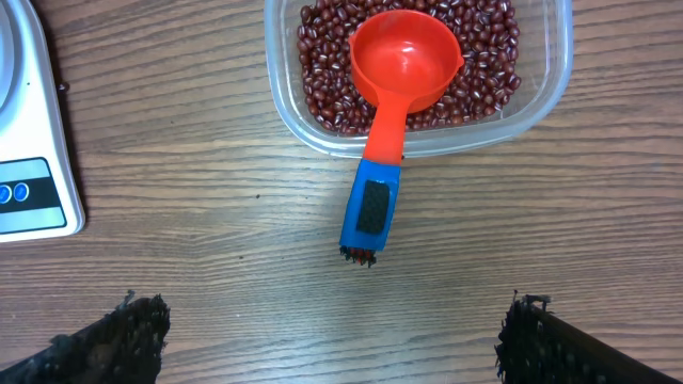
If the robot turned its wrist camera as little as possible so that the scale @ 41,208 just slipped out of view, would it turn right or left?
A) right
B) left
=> A
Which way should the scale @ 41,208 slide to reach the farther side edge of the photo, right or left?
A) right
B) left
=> A
